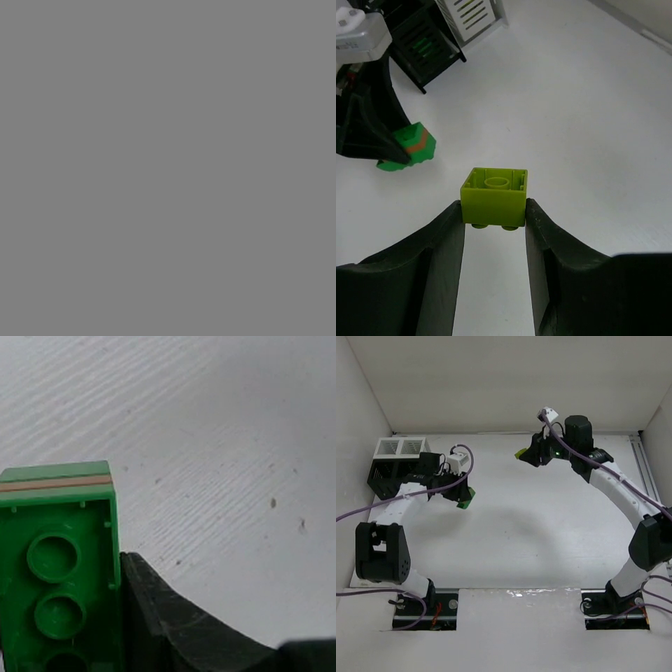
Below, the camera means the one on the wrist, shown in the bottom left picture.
Query: Work out whether the spot at pixel (259, 453) or the green brick seen at (56, 614) is the more distant one.
[1] the spot at pixel (259, 453)
[2] the green brick seen at (56, 614)
Result: [1] the spot at pixel (259, 453)
Query: Could you work out the distance between the green brick seen at (56, 614) and the spot at pixel (20, 500)?
[1] 32 mm
[2] 15 mm
[3] 71 mm
Result: [1] 32 mm
Query: Is the spot at pixel (78, 562) nearer to the point the photo was taken from than the spot at pixel (202, 407)?
[1] No
[2] Yes
Result: [2] Yes
Query: What's the as-the-crow-flies distance from the spot at pixel (200, 667) to the spot at pixel (323, 435)?
[1] 188 mm
[2] 283 mm
[3] 125 mm
[4] 426 mm
Result: [2] 283 mm
Query: If you measured straight from the spot at pixel (117, 439) to the spot at pixel (259, 453) with a ruler, what would you get?
[1] 140 mm
[2] 90 mm
[3] 58 mm
Result: [2] 90 mm
Query: Guess how far the spot at pixel (200, 667) is from the lens.
[1] 102 mm
[2] 63 mm
[3] 166 mm
[4] 271 mm
Result: [2] 63 mm
Query: Estimate how far from the lens the spot at pixel (117, 439) is.
[1] 260 mm
[2] 70 mm
[3] 135 mm
Result: [1] 260 mm
Query: How far from the camera would you say the spot at pixel (20, 500) is?
[1] 80 mm
[2] 115 mm
Result: [2] 115 mm
